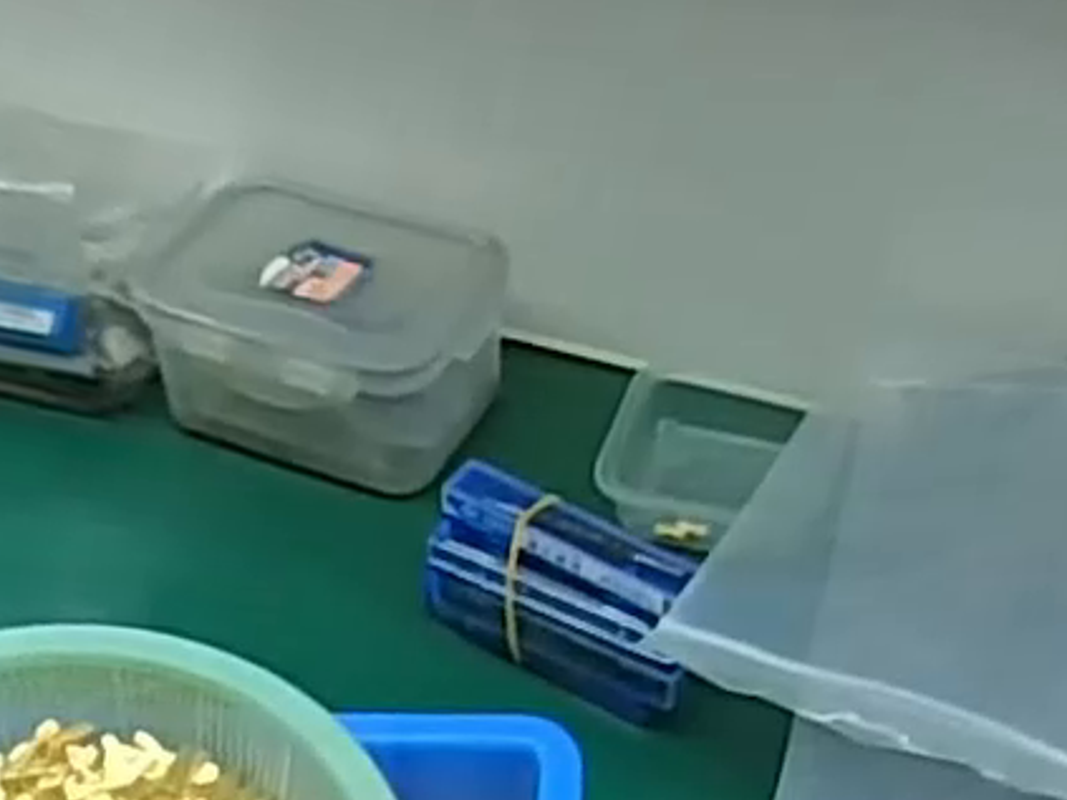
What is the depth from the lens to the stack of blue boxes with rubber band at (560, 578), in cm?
53.4
